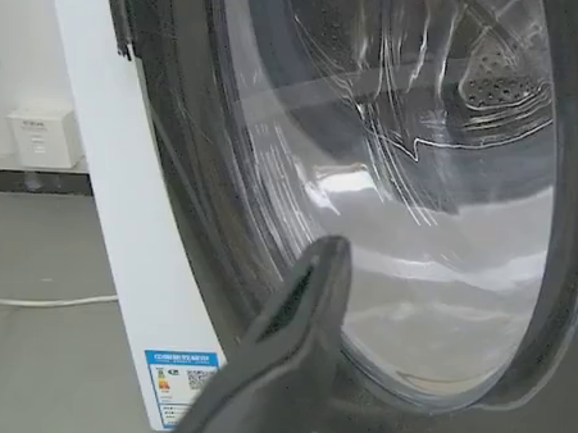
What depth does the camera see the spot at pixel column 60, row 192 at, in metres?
1.305 metres.
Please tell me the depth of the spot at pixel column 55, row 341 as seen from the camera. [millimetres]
934 millimetres.
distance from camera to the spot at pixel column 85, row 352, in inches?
35.7 inches.
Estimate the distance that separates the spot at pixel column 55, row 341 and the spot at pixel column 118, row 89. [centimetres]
50.4 centimetres.
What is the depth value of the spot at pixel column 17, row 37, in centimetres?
116.4 centimetres.
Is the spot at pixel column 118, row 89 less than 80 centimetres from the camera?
Yes.
